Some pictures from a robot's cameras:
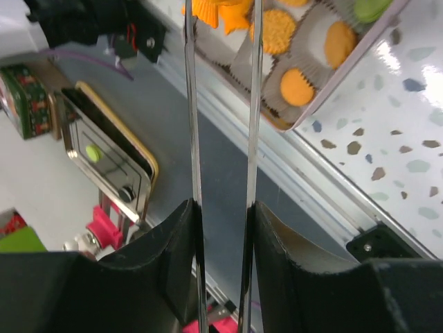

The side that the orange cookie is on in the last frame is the right.
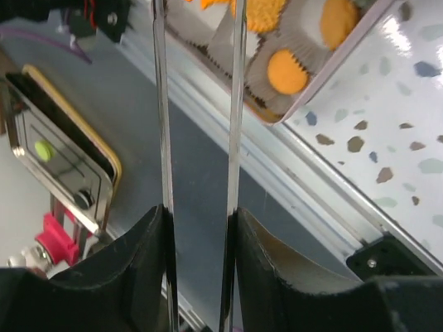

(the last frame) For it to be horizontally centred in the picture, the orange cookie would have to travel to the left.
